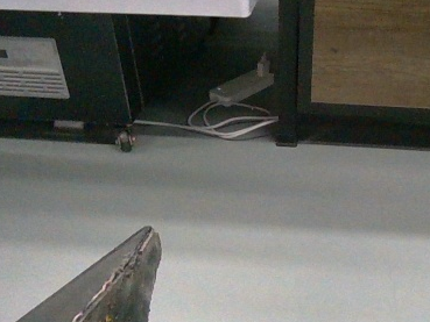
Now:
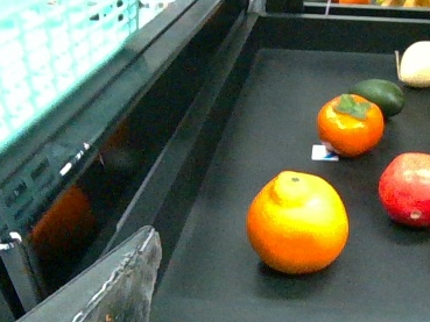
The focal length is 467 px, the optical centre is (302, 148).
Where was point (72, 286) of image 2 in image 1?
on the gripper
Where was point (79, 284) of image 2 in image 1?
on the gripper
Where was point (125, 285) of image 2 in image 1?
on the gripper
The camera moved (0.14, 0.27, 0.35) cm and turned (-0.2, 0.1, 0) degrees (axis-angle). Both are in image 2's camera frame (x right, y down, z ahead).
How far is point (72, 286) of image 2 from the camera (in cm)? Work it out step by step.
Match in image 1: it moves with the camera, so can't triangulate
Estimated depth ≈ 7.8 cm
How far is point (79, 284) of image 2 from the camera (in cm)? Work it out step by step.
Match in image 1: it moves with the camera, so can't triangulate
Estimated depth ≈ 7.8 cm
